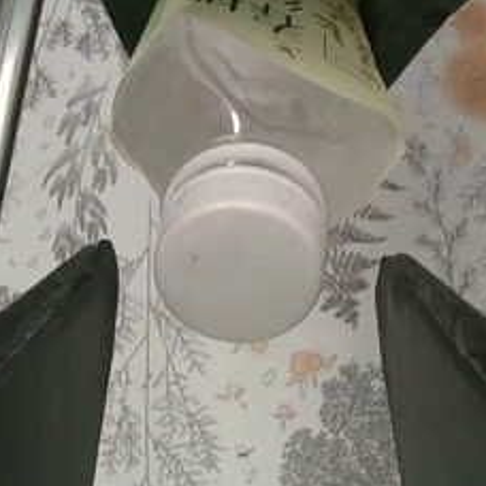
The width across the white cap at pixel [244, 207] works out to 2.9 cm.
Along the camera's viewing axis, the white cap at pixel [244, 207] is 14.0 cm out.
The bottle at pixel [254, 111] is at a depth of 16.9 cm.
